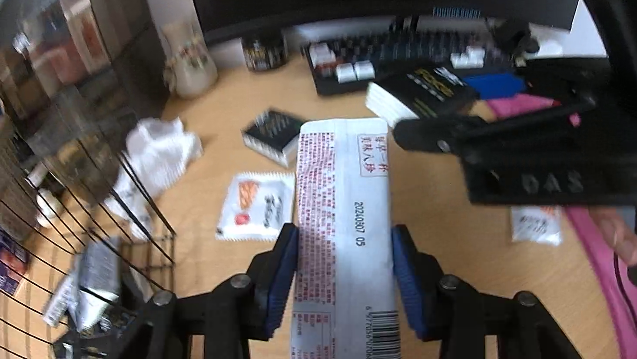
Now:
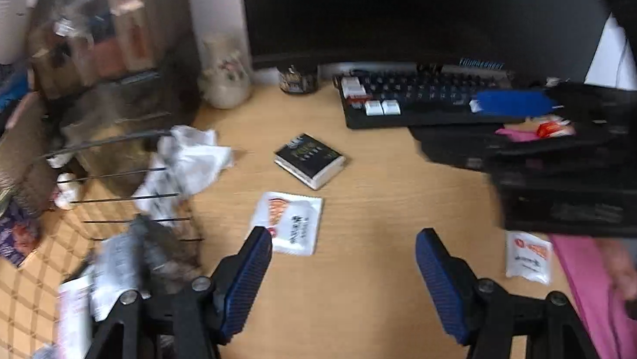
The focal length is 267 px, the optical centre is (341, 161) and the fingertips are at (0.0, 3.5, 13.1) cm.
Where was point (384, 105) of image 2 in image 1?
[357, 68]
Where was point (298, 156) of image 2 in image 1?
[266, 132]
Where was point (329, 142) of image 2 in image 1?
[297, 113]
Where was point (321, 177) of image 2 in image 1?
[291, 152]
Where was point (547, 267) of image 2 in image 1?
[556, 227]
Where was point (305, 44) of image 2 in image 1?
[259, 11]
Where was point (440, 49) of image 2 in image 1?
[414, 2]
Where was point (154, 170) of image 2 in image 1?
[124, 171]
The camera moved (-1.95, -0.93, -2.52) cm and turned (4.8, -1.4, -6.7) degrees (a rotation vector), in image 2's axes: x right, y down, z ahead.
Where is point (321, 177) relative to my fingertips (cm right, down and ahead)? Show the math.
In image 1: (291, 152)
Lens distortion: small
Corrected for the turn = (291, 152) rotated by (-4.8, 1.4, 6.7) degrees = (298, 169)
Parallax in x = 298 − 321 = -23 px
Pixels from centre = 298 − 341 = -43 px
Depth = (focal length × move right − pixels from centre × move ahead) / parallax = (267 × (-1.95) − (-43) × (-2.52)) / (-23) = (-520.65 − 108.36) / (-23) = -629.01 / (-23) = 27.3 cm
Right of the camera = (x − centre x) × depth / focal length = (321 − 341) × 27.3 / 267 = -2.0 cm
Down from the camera = (y − centre y) × depth / focal length = (177 − 161) × 27.3 / 267 = 1.6 cm
From the fingertips = (right, down, depth) − fingertips = (-2.0, 1.6, 27.3) − (0.0, 3.5, 13.1) = (-2.0, -1.9, 14.2) cm
If I closed now, would that point be between the fingertips? no
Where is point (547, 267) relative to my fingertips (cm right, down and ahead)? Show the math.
In image 1: (556, 227)
Lens distortion: too large to triangulate
Depth by eye ≈ 19.3 cm
Right of the camera ≈ 20.8 cm
Down from the camera ≈ 10.8 cm
From the fingertips = (right, down, depth) − fingertips = (20.8, 10.8, 19.3) − (0.0, 3.5, 13.1) = (20.8, 7.3, 6.2) cm
If I closed now, would that point be between the fingertips? no
